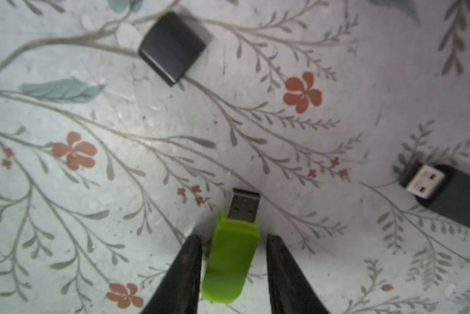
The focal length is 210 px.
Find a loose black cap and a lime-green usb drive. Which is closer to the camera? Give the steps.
Loose black cap: pixel (172, 47), depth ≈ 6.5 cm
Lime-green usb drive: pixel (230, 258), depth ≈ 8.9 cm
Depths: 6.5 < 8.9
Closer to the camera: loose black cap
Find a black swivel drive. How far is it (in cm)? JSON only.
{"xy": [463, 198], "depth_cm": 8.6}
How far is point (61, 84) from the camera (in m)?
0.073
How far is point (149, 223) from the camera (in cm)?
9.3
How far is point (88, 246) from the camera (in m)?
0.095
